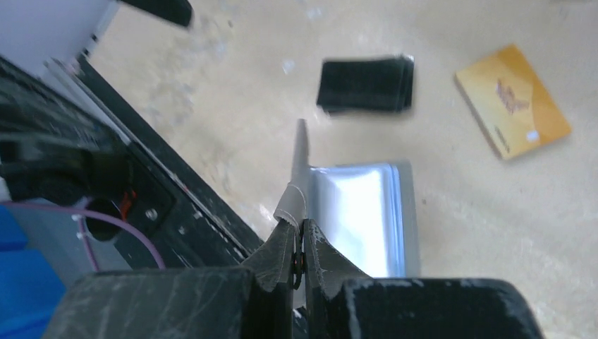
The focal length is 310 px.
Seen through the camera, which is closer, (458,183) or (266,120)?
(458,183)

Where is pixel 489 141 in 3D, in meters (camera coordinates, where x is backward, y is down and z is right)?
(-0.284, -0.030, 0.172)

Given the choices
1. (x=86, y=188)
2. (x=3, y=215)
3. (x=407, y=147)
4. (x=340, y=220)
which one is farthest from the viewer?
(x=3, y=215)

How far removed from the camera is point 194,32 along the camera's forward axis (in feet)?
1.414

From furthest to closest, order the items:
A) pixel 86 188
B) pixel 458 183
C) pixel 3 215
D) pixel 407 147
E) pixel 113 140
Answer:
pixel 3 215, pixel 113 140, pixel 86 188, pixel 407 147, pixel 458 183

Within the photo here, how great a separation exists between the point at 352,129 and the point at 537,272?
0.211m

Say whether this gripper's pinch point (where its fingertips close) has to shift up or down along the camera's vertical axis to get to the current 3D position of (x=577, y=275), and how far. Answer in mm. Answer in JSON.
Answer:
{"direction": "down", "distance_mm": 57}

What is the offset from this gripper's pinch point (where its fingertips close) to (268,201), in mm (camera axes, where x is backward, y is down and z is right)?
(-212, 6, -41)

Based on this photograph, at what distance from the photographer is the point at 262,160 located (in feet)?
1.211

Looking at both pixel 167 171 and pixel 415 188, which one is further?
pixel 167 171

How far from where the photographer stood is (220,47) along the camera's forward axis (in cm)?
41.2

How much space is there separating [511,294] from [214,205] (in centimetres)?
38.1

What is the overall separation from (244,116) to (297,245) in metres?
0.302

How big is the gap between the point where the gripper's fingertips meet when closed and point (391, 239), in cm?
8.6

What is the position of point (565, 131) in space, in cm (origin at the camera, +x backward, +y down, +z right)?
(-25.1, -3.5, 21.7)

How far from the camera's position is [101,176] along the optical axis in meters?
0.379

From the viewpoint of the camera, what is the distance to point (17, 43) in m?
0.490

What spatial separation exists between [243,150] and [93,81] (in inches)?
12.84

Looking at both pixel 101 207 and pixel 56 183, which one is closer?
pixel 56 183

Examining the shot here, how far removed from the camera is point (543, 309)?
0.838ft

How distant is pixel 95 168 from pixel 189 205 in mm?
118

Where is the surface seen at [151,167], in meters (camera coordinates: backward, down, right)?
(-0.430, -0.010, -0.216)

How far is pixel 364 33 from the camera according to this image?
0.339 metres

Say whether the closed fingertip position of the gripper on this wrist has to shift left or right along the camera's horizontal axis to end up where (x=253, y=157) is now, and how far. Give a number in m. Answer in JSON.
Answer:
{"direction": "left", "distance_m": 0.061}

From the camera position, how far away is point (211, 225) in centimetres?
38.2

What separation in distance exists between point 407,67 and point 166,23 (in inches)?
14.29

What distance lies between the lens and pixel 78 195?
35.7 centimetres
